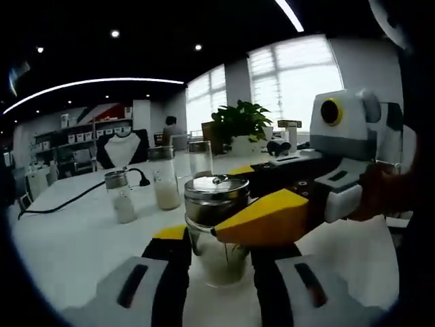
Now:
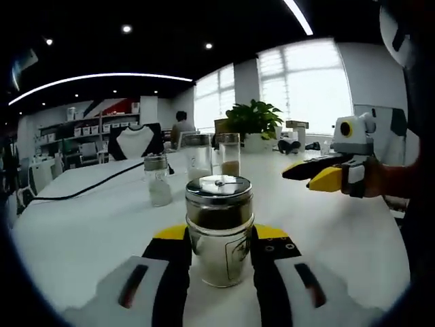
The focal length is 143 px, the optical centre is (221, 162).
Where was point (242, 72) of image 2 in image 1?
[234, 72]
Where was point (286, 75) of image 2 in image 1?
[278, 74]
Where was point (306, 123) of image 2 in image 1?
[299, 122]
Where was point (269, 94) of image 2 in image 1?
[261, 93]
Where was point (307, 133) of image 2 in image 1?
[300, 132]
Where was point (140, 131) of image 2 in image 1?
[127, 138]
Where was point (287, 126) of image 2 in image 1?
[279, 126]
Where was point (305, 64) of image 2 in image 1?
[297, 61]
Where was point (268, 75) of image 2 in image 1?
[260, 74]
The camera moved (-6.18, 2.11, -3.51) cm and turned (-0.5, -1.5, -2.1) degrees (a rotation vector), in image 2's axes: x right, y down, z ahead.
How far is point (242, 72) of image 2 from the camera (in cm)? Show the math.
Same point in image 1: (234, 72)
Lens distortion: too large to triangulate
Depth by eye ~ 267.5 cm
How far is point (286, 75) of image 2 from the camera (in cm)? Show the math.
Same point in image 1: (278, 74)
Lens distortion: too large to triangulate
Depth by eye ~ 205.7 cm
